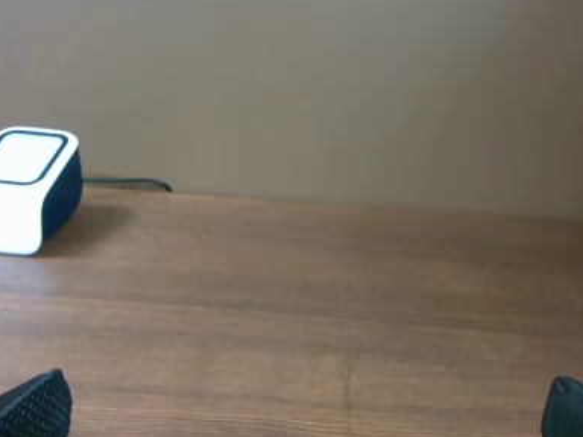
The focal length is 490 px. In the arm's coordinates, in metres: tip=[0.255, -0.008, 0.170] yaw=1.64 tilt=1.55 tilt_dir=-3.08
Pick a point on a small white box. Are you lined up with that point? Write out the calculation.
Small white box: pixel (12, 188)
Spot straight below the gripper: below the image
Gap right in the image ≈ -0.260 m
Gap up in the image ≈ 0.345 m
Image right, in the arm's axes = (cos(yaw), sin(yaw)) = (cos(1.64), sin(1.64)) = (-0.069, 0.998)
Image up, in the arm's axes = (-sin(yaw), cos(yaw)) = (-0.998, -0.069)
Move = gap right × image right + gap up × image up = -0.260 × (-0.069, 0.998) + 0.345 × (-0.998, -0.069) = (-0.326, -0.283) m
Goal = tip + move = (0.255, -0.008) + (-0.326, -0.283) = (-0.071, -0.291) m
Length of the move = √((-0.326)² + (-0.283)²) = 0.432 m
Lined up (within 0.02 m)? 0.432 ≥ 0.02, so no
